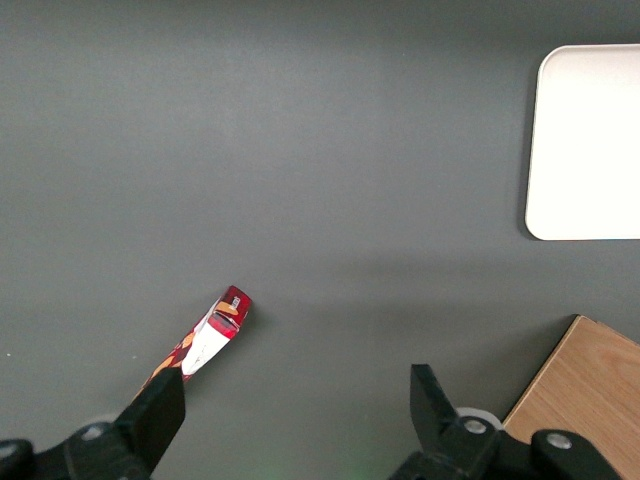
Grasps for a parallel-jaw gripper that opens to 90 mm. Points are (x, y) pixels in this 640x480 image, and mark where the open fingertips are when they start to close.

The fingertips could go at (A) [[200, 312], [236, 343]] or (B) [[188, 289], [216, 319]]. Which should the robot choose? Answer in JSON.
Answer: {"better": "A", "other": "finger_hits_object"}

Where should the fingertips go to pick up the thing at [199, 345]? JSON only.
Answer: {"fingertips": [[198, 321], [228, 348]]}

